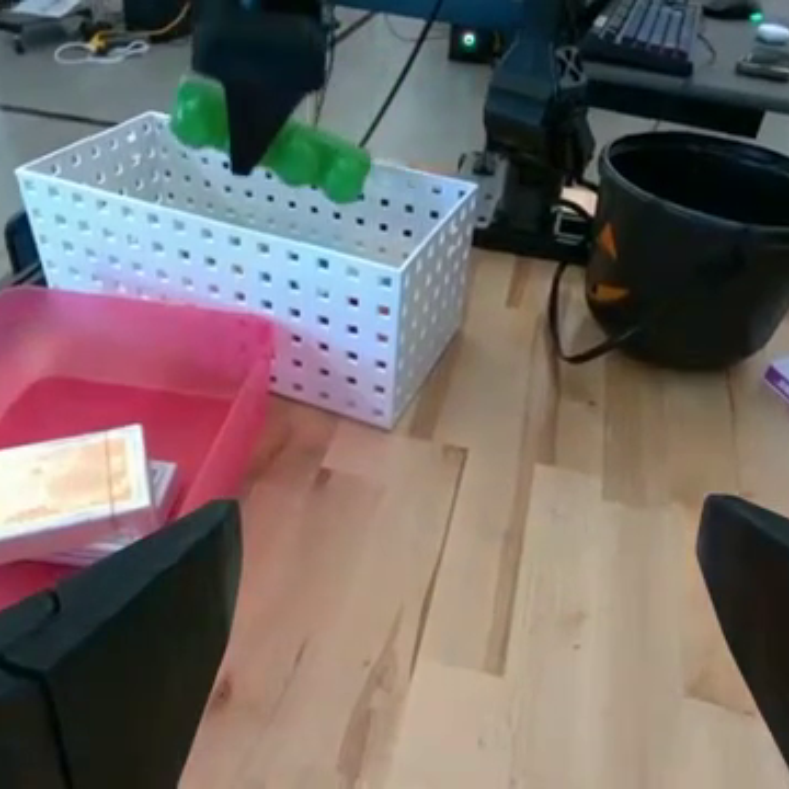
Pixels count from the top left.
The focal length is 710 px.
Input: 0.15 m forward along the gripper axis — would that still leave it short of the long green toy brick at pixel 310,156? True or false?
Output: true
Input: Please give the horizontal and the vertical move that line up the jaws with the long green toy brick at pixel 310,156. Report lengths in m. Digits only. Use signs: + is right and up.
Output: [-0.075, 0.048]
